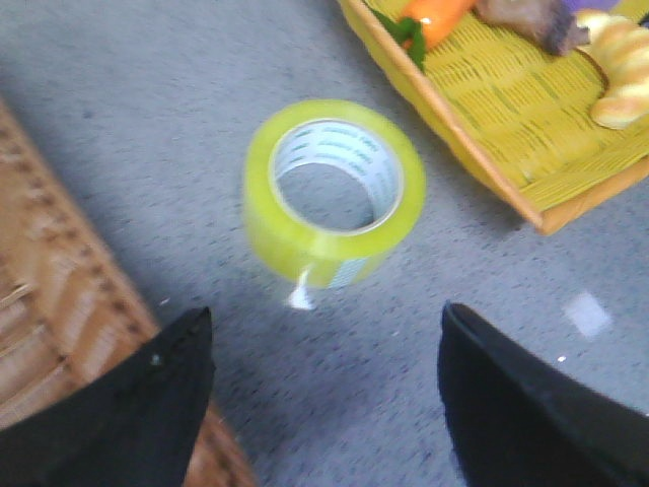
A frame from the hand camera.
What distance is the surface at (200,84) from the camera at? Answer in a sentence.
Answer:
The surface at (200,84) sits 0.355 m from the camera.
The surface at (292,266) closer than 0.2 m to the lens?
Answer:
no
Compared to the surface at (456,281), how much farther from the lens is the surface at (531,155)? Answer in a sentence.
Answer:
Seen from the camera, the surface at (531,155) lies further off than the surface at (456,281) by about 0.050 m.
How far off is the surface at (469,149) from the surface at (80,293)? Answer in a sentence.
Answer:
The distance of the surface at (80,293) from the surface at (469,149) is about 0.225 m.
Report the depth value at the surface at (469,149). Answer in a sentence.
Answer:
The camera is separated from the surface at (469,149) by 0.303 m.
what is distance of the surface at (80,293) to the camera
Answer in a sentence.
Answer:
In this image, the depth of the surface at (80,293) is roughly 0.226 m.
